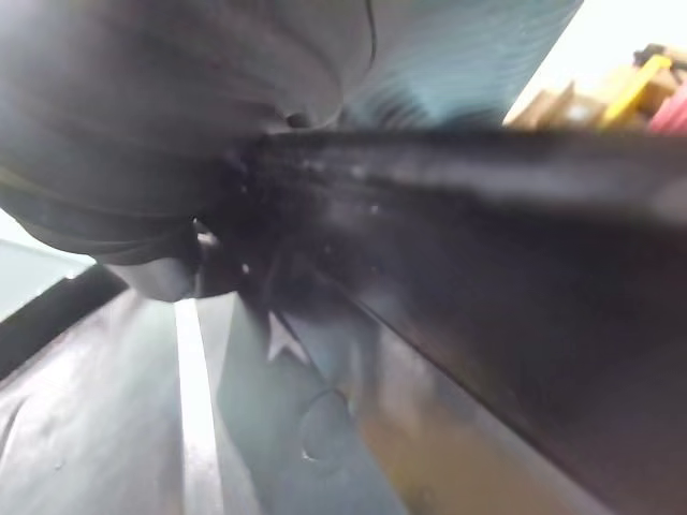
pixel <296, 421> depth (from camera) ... 2.4 in
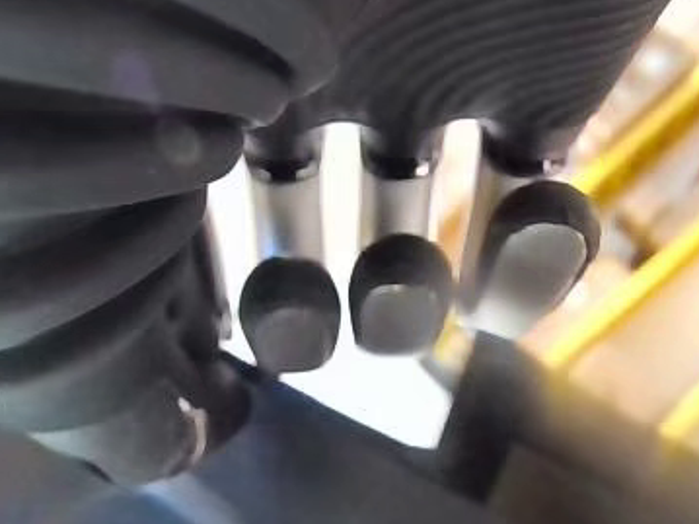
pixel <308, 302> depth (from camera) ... 4.3 in
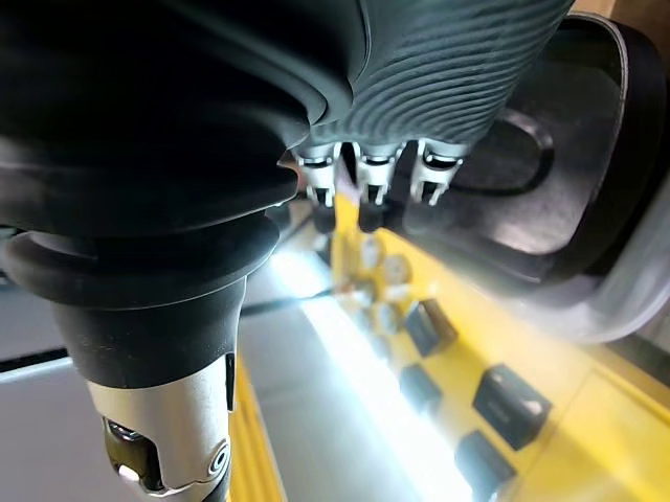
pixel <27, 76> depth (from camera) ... 1.4 in
